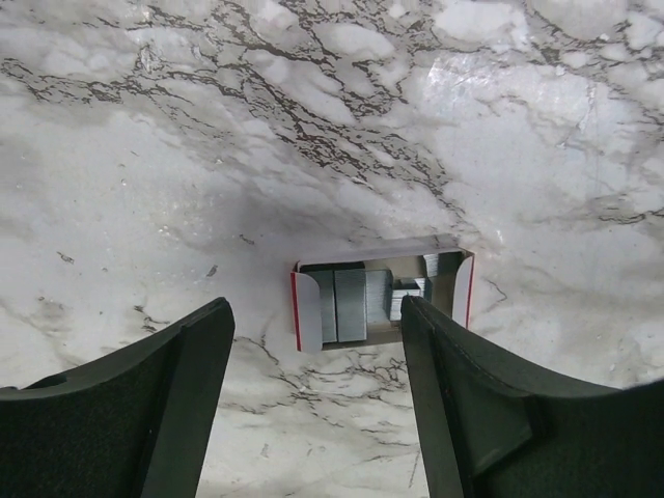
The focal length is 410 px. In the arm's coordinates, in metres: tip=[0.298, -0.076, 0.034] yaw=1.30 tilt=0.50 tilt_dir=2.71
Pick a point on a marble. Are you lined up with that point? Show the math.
Marble: at (197, 144)
Where the gripper would land: (314, 288)
Gap right in the picture ≈ -0.040 m
Gap up in the picture ≈ 0.055 m
Picture right, in the arm's axes = (cos(yaw), sin(yaw)) = (cos(1.30), sin(1.30)) = (0.267, 0.964)
Picture up, in the arm's axes = (-sin(yaw), cos(yaw)) = (-0.964, 0.267)
Move = gap right · picture right + gap up · picture up = -0.040 · (0.267, 0.964) + 0.055 · (-0.964, 0.267) = (-0.064, -0.024) m
Goal = tip + move = (0.298, -0.076) + (-0.064, -0.024) = (0.234, -0.100) m
Distance to move = √((-0.064)² + (-0.024)²) = 0.068 m
Lined up (within 0.02 m)? 0.068 ≥ 0.02, so no
